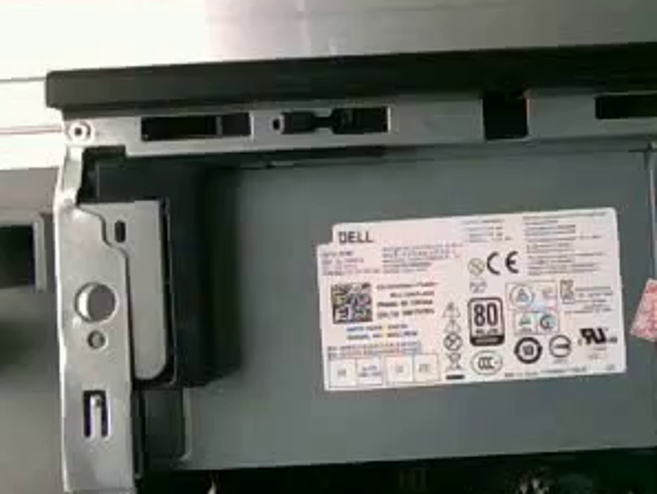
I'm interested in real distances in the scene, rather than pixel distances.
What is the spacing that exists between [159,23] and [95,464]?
8.86 inches

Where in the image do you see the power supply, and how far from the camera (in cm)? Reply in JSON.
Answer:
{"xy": [453, 301], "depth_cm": 22.1}

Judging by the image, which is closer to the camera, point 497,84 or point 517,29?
point 497,84

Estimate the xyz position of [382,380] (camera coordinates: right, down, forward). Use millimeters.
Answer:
(14, 34, 224)

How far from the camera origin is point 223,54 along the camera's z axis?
0.38 meters

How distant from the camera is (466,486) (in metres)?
0.36

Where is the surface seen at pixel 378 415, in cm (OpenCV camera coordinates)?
(1.3, 4.2, 22.4)

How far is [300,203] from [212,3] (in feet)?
0.63

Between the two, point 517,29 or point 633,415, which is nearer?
point 633,415

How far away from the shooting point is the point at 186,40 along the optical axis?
0.39m

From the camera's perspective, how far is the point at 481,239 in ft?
0.72

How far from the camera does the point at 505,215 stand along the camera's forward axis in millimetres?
218

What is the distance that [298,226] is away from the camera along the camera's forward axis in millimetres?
224

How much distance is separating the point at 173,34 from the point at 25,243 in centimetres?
10.7

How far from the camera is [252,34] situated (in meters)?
0.38

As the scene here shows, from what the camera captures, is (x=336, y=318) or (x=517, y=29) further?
(x=517, y=29)

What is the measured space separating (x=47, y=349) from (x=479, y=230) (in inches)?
9.34

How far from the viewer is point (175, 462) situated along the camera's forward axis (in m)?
0.23
